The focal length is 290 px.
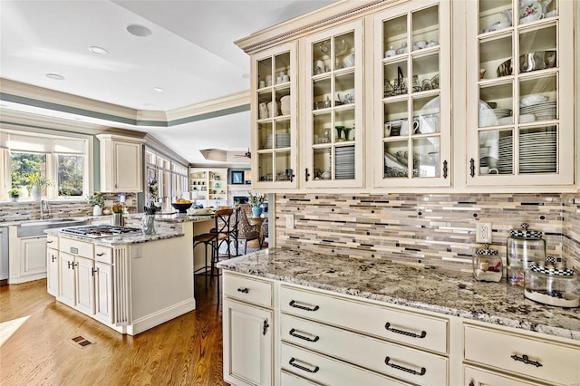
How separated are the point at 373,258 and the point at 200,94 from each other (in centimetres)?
367

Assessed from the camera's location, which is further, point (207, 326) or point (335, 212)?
point (207, 326)

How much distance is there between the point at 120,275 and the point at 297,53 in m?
2.49

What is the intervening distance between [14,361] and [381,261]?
9.99 feet

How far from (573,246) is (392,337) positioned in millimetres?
938

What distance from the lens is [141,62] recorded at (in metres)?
3.25

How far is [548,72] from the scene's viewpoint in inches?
50.5

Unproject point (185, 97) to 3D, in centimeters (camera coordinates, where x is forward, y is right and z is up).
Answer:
(454, -162, 148)

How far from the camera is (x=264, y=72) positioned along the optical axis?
6.93ft

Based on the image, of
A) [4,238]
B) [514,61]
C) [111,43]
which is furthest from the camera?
[4,238]

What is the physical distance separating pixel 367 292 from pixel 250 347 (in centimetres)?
85

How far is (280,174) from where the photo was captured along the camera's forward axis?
80.2 inches

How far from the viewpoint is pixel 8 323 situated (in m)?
3.09

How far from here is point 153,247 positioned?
9.77 feet

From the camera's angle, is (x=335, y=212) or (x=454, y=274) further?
(x=335, y=212)

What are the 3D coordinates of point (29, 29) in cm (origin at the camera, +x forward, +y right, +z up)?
(254, -226, 142)

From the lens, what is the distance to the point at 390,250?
6.23 feet

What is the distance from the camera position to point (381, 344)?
1354 millimetres

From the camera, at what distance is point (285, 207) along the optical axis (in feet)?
7.67

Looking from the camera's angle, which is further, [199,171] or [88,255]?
[199,171]

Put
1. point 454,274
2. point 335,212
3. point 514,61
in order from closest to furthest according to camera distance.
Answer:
1. point 514,61
2. point 454,274
3. point 335,212

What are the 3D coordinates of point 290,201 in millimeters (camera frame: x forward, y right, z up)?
(2316, 4, -68)

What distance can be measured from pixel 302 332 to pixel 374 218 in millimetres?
856
